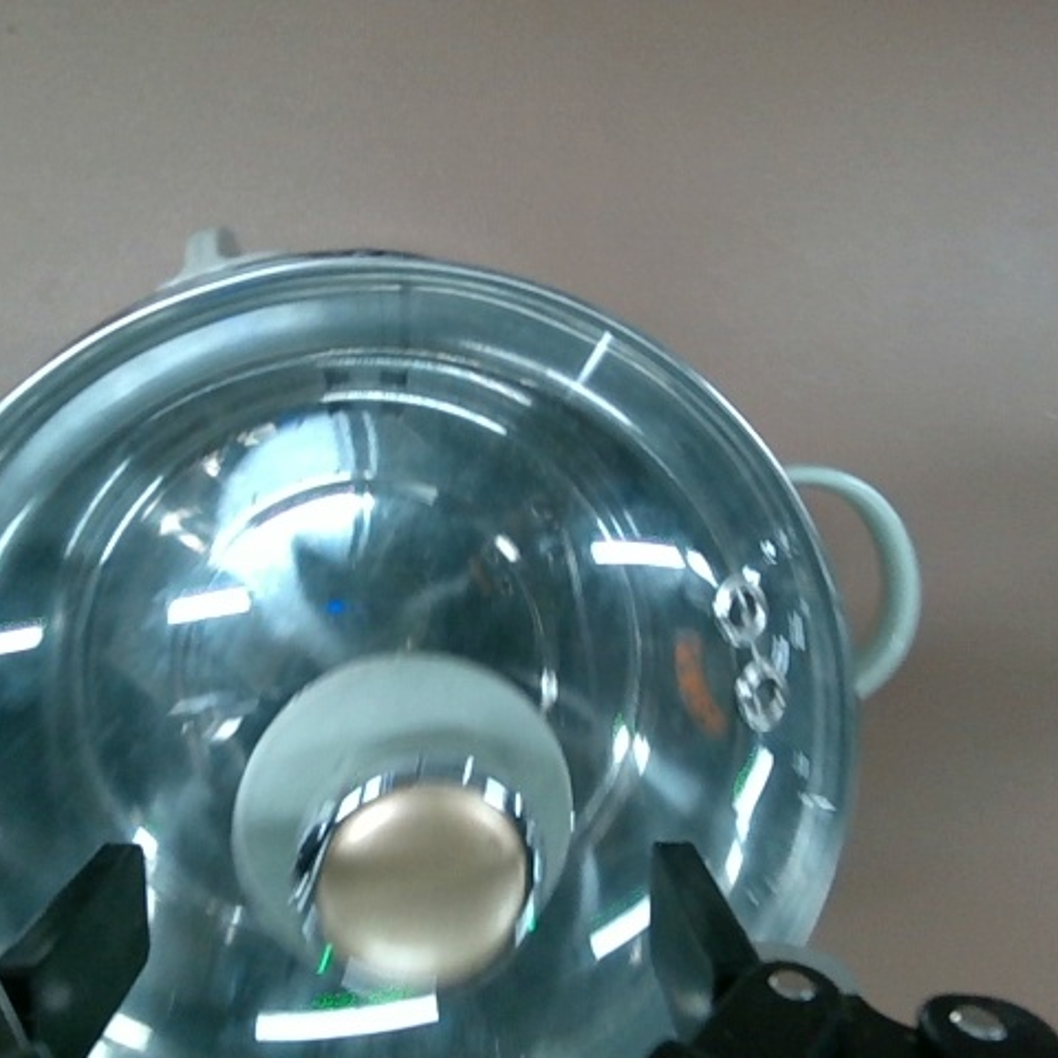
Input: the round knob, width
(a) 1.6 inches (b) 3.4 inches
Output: a
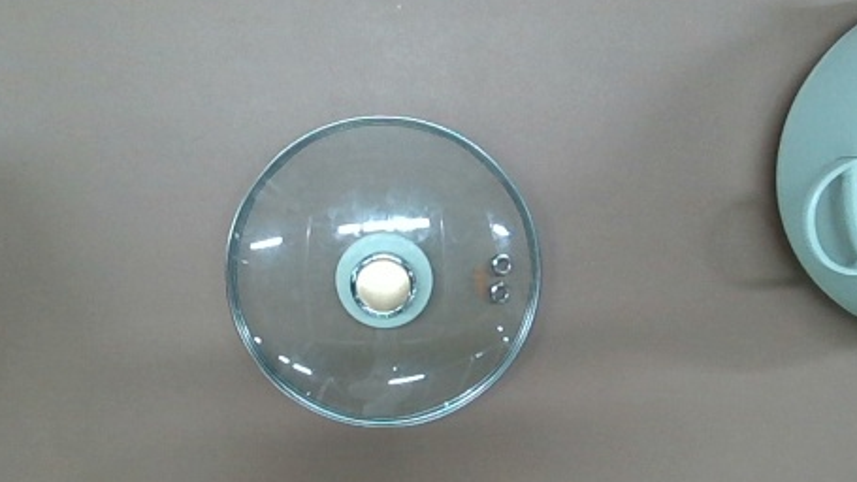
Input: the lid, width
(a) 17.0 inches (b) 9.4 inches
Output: b
